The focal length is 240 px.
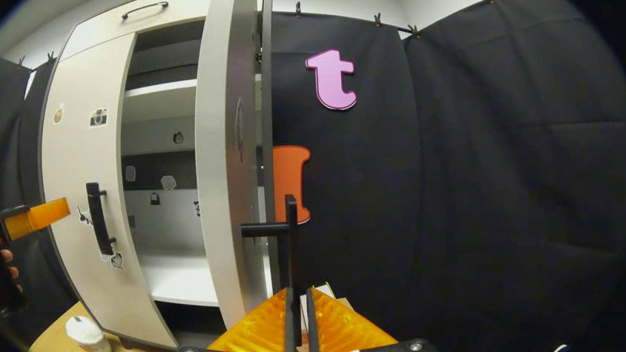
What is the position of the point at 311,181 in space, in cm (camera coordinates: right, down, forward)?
(-0.3, 1.8, 63.9)

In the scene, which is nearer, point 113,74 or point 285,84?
point 113,74

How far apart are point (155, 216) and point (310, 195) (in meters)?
0.417

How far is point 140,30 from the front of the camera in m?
0.210

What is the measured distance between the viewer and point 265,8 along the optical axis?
0.229 metres

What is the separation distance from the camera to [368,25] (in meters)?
0.652

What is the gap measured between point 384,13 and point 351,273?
1.079m

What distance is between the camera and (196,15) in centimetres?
22.3

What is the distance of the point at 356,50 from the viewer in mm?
651

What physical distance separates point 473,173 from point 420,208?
22.9 cm

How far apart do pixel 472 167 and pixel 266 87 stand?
673mm

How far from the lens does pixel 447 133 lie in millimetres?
674

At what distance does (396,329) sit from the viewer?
716 millimetres

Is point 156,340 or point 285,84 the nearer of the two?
point 156,340

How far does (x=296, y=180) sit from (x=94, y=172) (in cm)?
46.7

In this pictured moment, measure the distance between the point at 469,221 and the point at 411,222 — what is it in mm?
204

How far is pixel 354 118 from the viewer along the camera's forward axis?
660 mm

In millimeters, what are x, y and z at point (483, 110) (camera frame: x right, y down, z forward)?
(541, -232, 574)

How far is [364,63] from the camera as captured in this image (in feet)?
2.168

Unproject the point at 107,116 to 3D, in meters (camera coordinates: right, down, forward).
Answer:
(-0.265, -0.092, 0.212)

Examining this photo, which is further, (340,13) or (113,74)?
(340,13)
